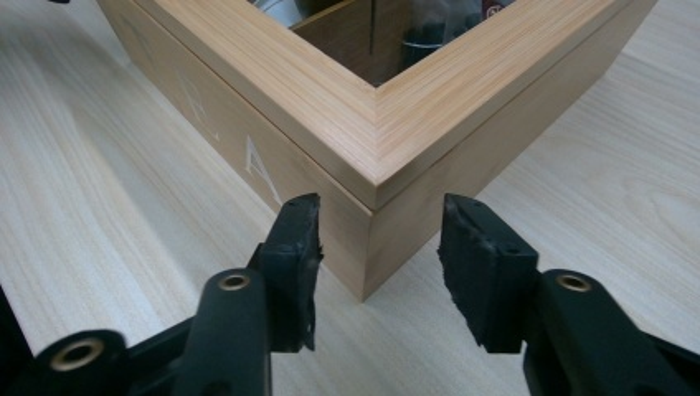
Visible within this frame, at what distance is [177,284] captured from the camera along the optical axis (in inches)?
6.22

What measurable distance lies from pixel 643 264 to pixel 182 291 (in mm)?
209

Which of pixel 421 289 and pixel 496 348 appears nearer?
pixel 496 348

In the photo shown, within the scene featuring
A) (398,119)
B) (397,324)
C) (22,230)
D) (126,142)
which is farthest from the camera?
(126,142)

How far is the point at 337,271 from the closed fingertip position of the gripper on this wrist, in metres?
0.05

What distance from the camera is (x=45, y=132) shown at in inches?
8.16

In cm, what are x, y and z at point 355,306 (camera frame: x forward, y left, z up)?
(15.3, -0.3, -4.7)

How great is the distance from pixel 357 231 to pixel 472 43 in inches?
2.75

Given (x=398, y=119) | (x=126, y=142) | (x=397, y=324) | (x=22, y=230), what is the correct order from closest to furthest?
(x=398, y=119) < (x=397, y=324) < (x=22, y=230) < (x=126, y=142)

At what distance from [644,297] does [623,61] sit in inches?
7.06

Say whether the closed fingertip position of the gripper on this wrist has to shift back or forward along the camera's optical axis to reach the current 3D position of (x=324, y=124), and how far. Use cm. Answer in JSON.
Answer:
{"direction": "back", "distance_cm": 2.0}

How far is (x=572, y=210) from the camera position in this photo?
0.18 m

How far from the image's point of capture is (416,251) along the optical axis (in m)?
0.17

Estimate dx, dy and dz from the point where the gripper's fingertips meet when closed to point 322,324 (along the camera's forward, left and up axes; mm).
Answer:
(37, 20, -46)

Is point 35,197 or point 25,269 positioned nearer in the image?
point 25,269

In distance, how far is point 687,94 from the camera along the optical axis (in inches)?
9.09

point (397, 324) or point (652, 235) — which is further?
point (652, 235)

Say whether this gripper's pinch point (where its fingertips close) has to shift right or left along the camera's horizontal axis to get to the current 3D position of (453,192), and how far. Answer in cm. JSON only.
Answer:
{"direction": "right", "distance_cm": 2.9}

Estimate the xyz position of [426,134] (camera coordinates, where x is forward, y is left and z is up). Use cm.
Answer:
(9.1, -2.0, 1.6)

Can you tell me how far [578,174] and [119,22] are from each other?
0.27m

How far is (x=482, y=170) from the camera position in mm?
154

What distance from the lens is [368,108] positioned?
96 mm

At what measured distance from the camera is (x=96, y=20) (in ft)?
0.89

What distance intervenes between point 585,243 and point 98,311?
22.2 cm

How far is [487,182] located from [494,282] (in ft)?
0.40

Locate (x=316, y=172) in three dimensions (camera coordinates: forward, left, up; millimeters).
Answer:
(92, 8, 6)

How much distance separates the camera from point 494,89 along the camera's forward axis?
0.333 ft
